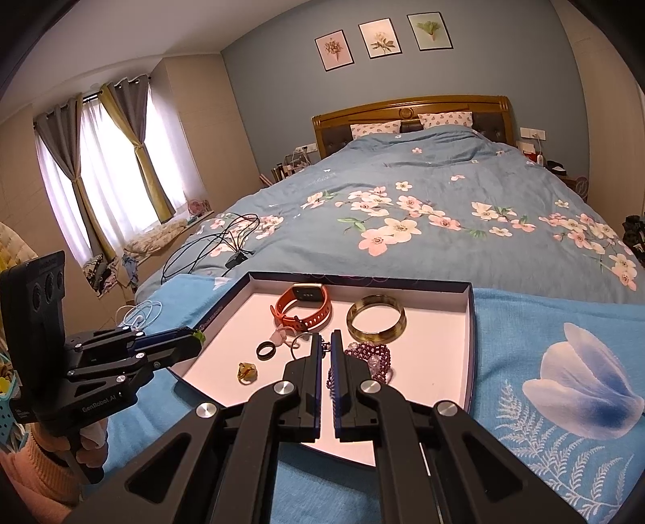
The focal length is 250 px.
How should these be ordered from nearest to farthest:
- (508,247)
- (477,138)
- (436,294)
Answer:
1. (436,294)
2. (508,247)
3. (477,138)

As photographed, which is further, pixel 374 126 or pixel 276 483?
pixel 374 126

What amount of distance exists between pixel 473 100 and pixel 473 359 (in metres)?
2.160

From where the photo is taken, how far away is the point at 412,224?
1.766 ft

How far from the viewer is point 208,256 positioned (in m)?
0.806

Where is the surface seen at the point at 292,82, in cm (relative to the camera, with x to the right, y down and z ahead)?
(-32.5, -200.5, 192.0)

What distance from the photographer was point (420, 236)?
19.43 inches

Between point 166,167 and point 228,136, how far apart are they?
2.568 feet

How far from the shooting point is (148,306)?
42.2cm

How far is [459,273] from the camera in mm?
383

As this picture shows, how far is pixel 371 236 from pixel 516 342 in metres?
0.384

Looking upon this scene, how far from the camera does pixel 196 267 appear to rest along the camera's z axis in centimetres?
77.8

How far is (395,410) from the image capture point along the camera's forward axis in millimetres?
66

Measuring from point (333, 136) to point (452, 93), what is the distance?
117.8cm

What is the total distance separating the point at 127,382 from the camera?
10.4 centimetres

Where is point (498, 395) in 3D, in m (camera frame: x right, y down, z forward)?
(0.142, 0.094, 0.147)

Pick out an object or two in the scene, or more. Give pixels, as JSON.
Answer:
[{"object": "gold ring", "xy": [247, 371]}]

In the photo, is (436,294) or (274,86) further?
(274,86)
